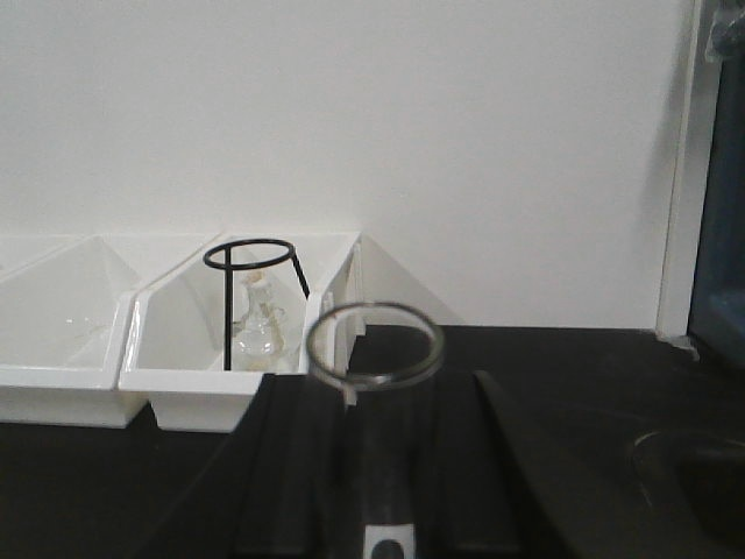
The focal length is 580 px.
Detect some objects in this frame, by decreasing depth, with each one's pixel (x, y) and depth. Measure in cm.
1. white plastic bin: [65, 316]; 60.0 cm
2. clear glass bottle: [259, 345]; 51.9 cm
3. white plastic bin: [175, 353]; 51.1 cm
4. black metal ring stand: [227, 266]; 48.4 cm

